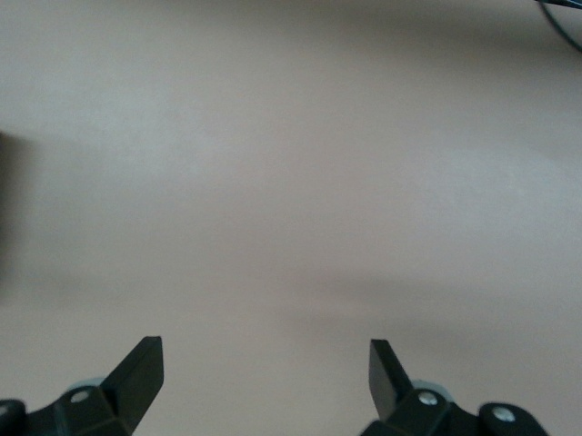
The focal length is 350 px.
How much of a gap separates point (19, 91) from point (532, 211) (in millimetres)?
777

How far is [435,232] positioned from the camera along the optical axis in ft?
1.748

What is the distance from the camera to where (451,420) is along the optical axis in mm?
100

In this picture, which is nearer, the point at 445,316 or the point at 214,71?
the point at 214,71

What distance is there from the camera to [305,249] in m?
0.526

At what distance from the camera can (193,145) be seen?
1.674 ft

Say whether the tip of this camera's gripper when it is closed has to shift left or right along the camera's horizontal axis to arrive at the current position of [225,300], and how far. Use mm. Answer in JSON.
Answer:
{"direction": "left", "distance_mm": 89}

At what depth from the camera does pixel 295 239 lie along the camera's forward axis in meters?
0.524

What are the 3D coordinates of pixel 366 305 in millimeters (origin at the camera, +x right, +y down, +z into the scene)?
(110, 131, 533)

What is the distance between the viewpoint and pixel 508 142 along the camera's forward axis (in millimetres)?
531

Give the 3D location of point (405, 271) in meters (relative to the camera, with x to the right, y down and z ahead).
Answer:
(0.170, 0.079, 0.534)

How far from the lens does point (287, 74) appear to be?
510 mm

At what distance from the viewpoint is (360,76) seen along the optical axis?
0.516 m

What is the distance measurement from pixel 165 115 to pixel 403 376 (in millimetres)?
491

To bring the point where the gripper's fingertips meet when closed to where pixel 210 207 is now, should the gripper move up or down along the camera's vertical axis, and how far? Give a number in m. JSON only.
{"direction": "up", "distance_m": 0.077}

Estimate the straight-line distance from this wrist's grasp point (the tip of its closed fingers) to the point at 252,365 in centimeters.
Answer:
40.3

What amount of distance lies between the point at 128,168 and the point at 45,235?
15.7cm

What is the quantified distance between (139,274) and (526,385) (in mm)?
621

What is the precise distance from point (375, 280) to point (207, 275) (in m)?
0.251

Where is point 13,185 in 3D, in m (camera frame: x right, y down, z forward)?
(-0.404, -0.049, 0.502)

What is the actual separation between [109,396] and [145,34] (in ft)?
1.722

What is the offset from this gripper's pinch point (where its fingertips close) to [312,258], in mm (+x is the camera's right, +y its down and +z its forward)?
(39, -1, 363)

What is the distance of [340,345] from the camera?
0.534 meters

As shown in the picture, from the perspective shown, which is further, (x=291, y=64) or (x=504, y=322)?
(x=504, y=322)
